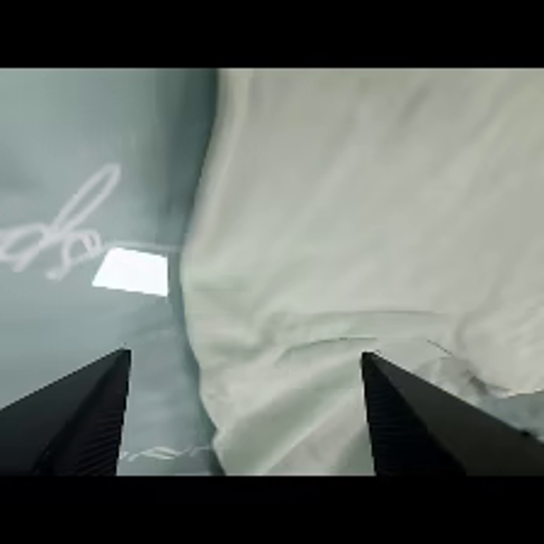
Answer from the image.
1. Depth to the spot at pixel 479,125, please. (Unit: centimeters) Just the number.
24.4
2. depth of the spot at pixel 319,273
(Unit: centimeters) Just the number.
25.9
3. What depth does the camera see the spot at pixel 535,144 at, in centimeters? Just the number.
26.9
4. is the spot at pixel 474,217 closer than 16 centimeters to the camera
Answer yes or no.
No.
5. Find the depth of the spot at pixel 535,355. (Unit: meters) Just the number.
0.427
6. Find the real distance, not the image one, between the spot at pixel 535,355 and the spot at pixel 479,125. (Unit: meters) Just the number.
0.246
